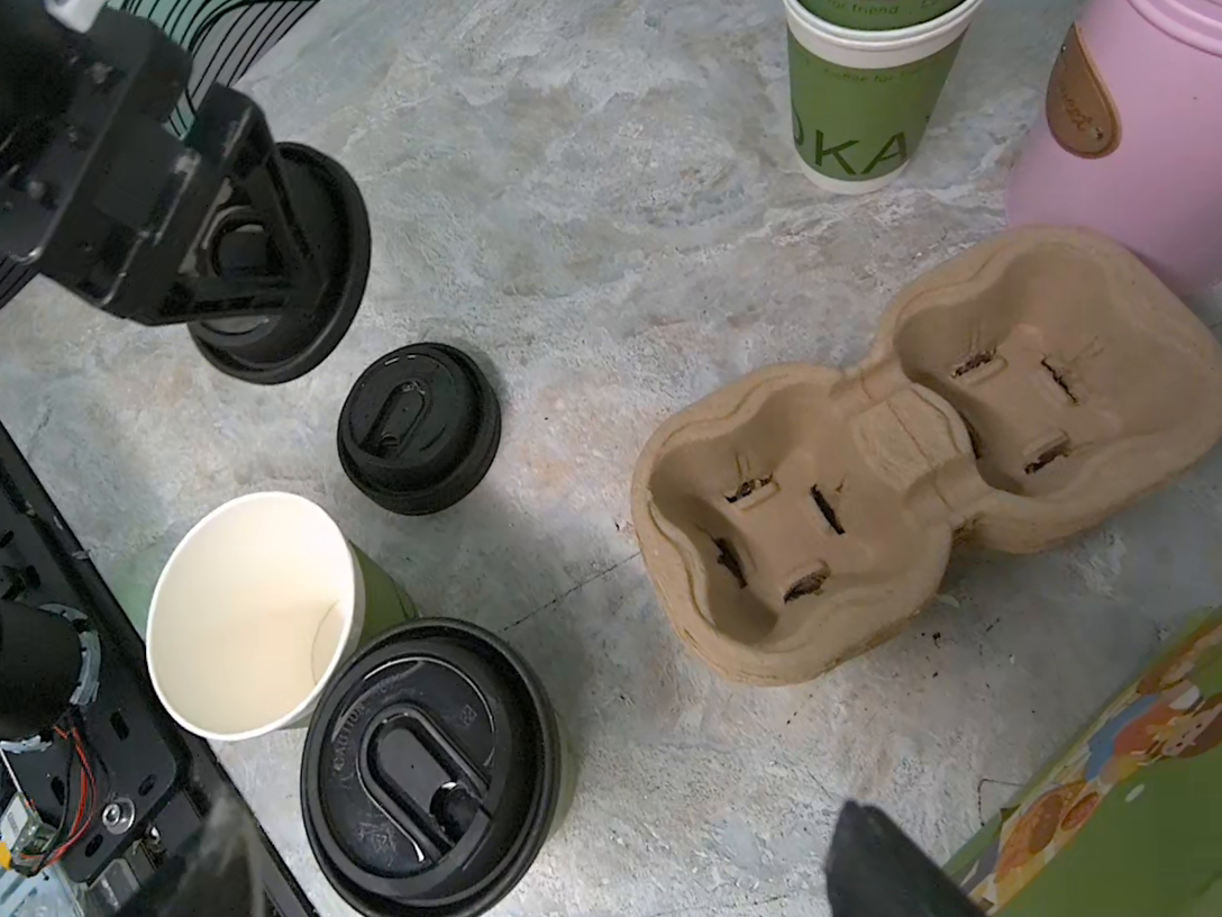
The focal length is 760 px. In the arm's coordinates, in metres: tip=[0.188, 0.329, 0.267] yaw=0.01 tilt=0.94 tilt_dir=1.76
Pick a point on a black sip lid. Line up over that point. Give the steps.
Black sip lid: at (432, 770)
Going straight down, the gripper lands at: (676, 823)
Offset right in the picture: about -0.065 m
Offset up in the picture: about 0.015 m
Picture right, in the arm's axes = (cos(yaw), sin(yaw)) = (cos(0.01), sin(0.01)) = (1.000, 0.010)
Picture up, in the arm's axes = (-sin(yaw), cos(yaw)) = (-0.010, 1.000)
Move = offset right * picture right + offset up * picture up = -0.065 * (1.000, 0.010) + 0.015 * (-0.010, 1.000) = (-0.065, 0.014) m
Goal = tip + move = (0.188, 0.329) + (-0.065, 0.014) = (0.123, 0.343) m
Length of the move = sqrt((-0.065)^2 + 0.014^2) = 0.066 m
Lined up before the move (within 0.02 m)? 0.066 >= 0.02, so no
